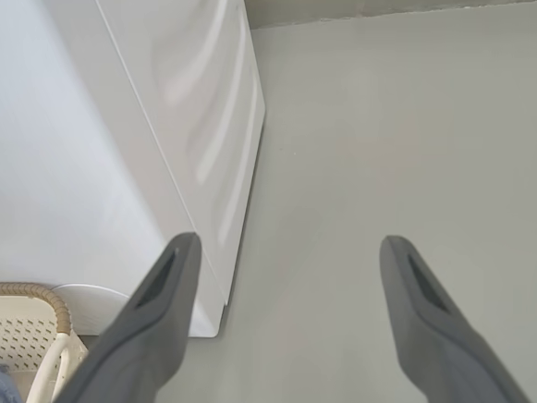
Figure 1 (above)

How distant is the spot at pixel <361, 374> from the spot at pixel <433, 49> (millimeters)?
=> 548
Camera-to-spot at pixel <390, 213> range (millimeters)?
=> 533
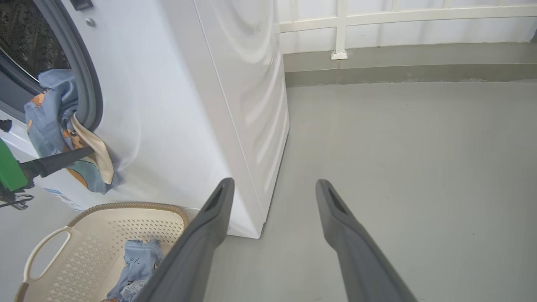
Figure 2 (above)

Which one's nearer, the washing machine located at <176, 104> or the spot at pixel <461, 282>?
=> washing machine located at <176, 104>
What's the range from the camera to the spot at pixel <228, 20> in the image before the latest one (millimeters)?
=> 506
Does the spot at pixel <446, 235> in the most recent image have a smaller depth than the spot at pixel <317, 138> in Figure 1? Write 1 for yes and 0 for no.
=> 1
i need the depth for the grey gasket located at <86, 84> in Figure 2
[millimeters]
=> 246
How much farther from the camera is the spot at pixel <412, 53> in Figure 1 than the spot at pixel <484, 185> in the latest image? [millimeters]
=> 325
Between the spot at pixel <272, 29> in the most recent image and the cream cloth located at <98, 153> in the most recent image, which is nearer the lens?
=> cream cloth located at <98, 153> in the most recent image
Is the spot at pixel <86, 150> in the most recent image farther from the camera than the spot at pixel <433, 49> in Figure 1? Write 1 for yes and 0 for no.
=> 0
